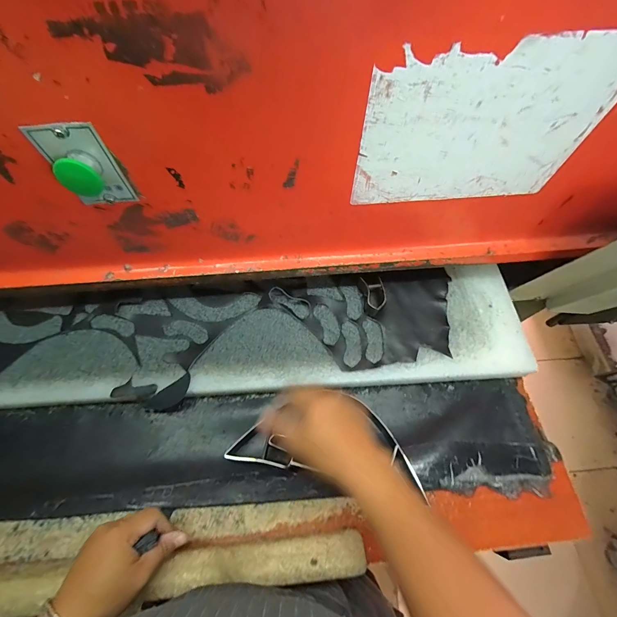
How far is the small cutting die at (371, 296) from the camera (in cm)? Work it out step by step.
Edges: (368, 274), (375, 317)
Physical size ~ 7.1 cm
Apparent size = sqrt((375 - 368)**2 + (317 - 274)**2) = 44 px
Focal length ~ 300 px
Depth = focal length * physical size / apparent size = 300 * 7.1 / 44 = 48.4 cm
